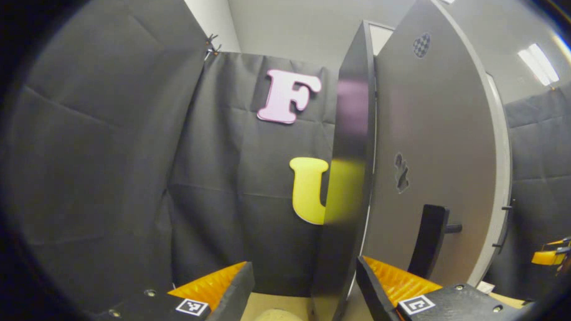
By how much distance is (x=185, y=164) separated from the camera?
75.9 centimetres

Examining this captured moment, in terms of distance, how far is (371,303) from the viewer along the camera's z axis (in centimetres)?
8.0

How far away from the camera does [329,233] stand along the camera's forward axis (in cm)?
52.1

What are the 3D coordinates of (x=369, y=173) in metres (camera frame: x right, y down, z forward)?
(0.151, 0.027, 0.336)

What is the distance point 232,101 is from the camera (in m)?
0.873

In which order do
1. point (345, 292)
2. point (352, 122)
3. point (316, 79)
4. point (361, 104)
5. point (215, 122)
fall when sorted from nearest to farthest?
point (345, 292)
point (361, 104)
point (352, 122)
point (215, 122)
point (316, 79)

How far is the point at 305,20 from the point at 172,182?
2172 mm

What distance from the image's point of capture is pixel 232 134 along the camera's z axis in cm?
83.3

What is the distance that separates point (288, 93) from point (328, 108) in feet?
0.699

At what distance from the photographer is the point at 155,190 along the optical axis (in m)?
0.630

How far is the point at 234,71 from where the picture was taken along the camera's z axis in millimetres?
917

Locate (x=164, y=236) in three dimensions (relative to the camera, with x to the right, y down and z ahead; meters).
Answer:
(-0.478, 0.330, 0.620)

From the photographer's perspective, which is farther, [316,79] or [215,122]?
[316,79]

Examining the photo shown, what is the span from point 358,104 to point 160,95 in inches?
28.13

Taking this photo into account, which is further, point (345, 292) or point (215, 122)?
point (215, 122)

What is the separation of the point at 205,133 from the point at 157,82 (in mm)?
334

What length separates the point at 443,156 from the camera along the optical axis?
0.525 feet

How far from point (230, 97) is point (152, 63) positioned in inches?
16.52

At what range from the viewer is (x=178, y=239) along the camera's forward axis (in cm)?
67.7

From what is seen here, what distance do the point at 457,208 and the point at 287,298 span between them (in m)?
0.915

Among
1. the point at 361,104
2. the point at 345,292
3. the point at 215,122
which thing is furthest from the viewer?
the point at 215,122

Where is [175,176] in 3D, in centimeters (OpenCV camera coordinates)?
(-45.7, 7.5, 73.6)
